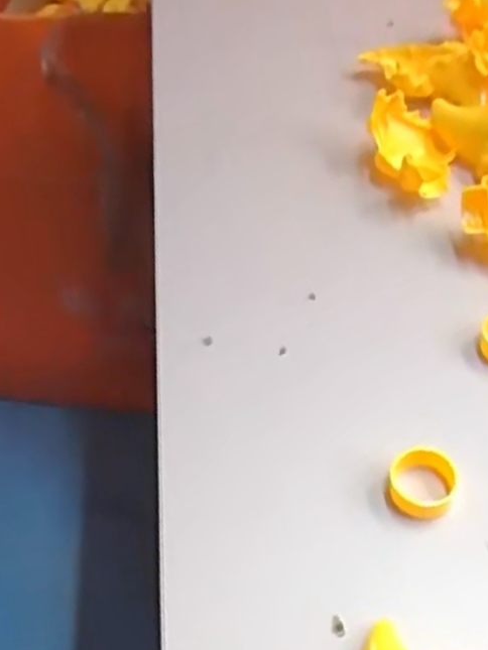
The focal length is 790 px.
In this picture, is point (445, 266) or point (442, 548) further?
point (445, 266)

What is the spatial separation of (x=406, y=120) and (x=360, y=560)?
9.69 inches

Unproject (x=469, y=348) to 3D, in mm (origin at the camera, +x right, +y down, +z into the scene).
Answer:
(102, 10, 353)

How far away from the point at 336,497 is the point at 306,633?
0.055 meters

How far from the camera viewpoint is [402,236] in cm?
40.4

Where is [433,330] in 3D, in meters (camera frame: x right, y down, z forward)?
(0.087, 0.002, 0.361)

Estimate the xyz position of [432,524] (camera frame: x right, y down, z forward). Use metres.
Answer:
(0.072, 0.076, 0.299)

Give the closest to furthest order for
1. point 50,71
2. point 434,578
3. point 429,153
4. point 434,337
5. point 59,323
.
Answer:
point 434,578, point 434,337, point 429,153, point 50,71, point 59,323

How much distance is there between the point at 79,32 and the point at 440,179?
41.9 cm

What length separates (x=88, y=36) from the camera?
2.291 ft

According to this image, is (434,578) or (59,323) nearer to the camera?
(434,578)

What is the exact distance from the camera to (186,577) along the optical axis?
290mm

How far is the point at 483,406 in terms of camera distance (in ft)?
1.103

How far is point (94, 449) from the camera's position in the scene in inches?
46.81

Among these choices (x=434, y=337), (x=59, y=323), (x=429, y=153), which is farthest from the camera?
(x=59, y=323)

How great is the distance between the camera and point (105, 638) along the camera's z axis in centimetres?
122.7

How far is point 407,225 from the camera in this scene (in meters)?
0.410

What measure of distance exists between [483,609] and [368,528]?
0.049 metres

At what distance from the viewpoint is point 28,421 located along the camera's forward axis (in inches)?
47.33

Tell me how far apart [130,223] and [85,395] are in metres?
0.375

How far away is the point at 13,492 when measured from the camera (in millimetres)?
1207

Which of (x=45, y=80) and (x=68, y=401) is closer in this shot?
(x=45, y=80)

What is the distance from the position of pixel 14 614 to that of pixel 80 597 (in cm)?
10.2
